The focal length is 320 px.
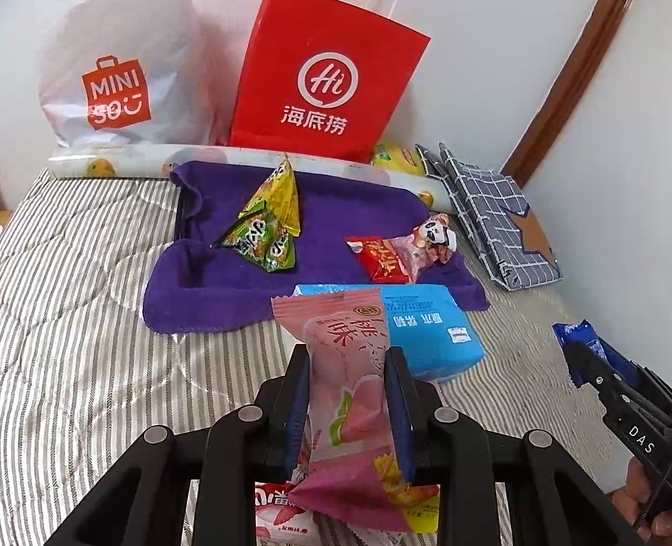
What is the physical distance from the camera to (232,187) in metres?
0.365

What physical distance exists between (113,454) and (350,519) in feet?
0.522

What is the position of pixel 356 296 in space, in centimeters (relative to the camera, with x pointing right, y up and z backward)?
(0.9, -1.0, -13.8)

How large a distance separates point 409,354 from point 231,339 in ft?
0.464

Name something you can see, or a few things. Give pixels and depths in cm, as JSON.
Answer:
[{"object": "pink plastic snack wrapper", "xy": [344, 387], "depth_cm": 10.4}]

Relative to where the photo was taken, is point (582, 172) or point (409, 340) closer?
point (409, 340)

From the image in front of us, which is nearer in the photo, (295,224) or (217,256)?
(217,256)

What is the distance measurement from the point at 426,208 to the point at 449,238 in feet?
0.416

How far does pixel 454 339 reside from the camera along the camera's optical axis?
0.247 meters

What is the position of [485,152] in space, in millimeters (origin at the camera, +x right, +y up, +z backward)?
(367, 300, -674)

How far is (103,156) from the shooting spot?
0.290 metres

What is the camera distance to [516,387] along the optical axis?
308mm

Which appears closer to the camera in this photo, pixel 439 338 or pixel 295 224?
pixel 439 338

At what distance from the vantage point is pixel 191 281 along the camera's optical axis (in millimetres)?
246

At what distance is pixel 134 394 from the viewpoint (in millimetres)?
181

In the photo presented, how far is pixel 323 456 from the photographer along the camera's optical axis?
0.105m

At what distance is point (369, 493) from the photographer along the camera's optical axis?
0.479 ft

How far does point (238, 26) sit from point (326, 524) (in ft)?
1.958
